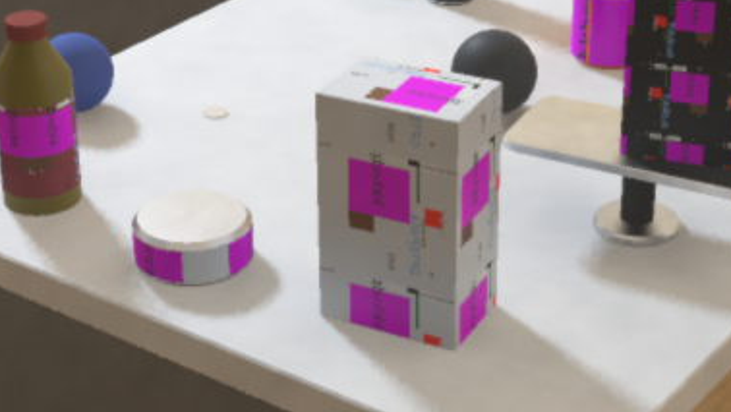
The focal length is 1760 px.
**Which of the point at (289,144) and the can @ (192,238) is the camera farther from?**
Probably the point at (289,144).

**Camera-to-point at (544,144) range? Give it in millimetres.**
Roughly 1251 millimeters from the viewpoint.

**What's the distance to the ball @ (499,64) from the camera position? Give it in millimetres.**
That's 1410 millimeters.

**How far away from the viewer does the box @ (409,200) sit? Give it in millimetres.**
The camera is 1108 millimeters from the box @ (409,200).

